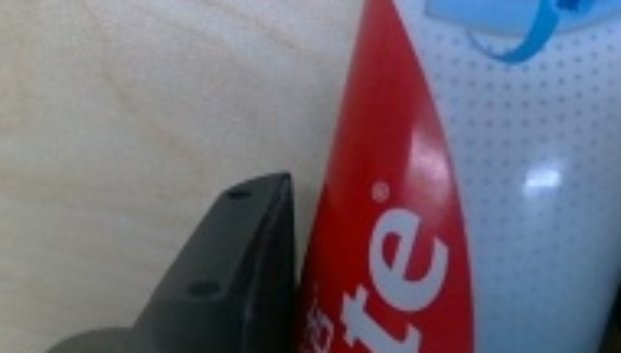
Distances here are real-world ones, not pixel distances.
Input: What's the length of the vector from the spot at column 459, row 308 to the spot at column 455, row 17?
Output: 27mm
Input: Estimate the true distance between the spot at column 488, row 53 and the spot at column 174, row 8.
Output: 64mm
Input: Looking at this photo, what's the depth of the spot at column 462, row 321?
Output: 65mm
